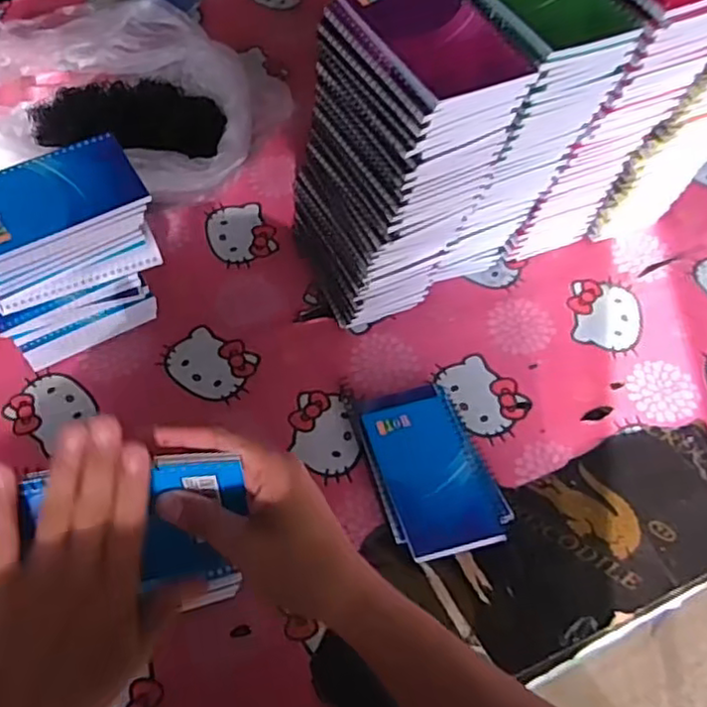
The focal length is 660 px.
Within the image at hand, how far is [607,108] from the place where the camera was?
586mm

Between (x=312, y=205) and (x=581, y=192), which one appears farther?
(x=581, y=192)

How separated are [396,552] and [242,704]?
0.569 feet

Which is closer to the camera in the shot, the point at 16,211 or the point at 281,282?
the point at 16,211

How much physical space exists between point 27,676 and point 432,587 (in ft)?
1.155

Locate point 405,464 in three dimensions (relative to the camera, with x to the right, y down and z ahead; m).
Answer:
(0.038, 0.098, 0.606)

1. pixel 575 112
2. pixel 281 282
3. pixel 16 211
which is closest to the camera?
pixel 16 211

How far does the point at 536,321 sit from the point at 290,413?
0.276 m

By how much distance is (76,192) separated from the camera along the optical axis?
0.479 metres

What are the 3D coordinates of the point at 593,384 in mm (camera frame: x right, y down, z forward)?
(220, 30, 705)

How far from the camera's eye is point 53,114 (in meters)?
0.732

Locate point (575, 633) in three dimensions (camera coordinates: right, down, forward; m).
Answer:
(0.169, 0.226, 0.585)

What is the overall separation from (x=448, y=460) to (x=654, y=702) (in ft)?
3.872

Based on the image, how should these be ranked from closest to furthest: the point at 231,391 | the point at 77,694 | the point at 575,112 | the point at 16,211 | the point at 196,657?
the point at 77,694, the point at 16,211, the point at 196,657, the point at 575,112, the point at 231,391

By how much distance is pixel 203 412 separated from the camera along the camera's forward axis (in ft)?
2.024

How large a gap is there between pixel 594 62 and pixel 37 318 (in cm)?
47.8

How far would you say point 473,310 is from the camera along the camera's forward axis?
2.396ft

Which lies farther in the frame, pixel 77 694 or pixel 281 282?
pixel 281 282

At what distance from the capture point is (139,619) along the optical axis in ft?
1.109

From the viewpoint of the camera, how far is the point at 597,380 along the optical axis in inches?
27.96

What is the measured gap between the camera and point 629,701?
4.845 ft

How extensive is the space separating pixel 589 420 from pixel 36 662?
53.4 cm

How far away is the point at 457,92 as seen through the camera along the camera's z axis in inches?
18.42
